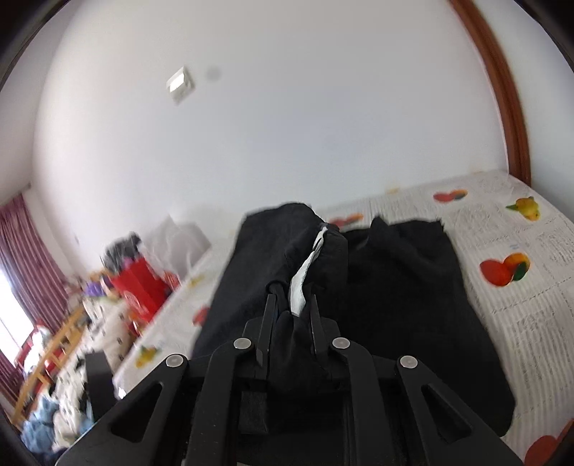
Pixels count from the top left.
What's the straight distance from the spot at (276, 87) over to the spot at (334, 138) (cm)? Around 18.7 cm.
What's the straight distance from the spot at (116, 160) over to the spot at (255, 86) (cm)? Around 70.1 cm.
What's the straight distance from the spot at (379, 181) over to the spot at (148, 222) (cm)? Around 87.3 cm.
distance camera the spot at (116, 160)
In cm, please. Around 67.4 cm.
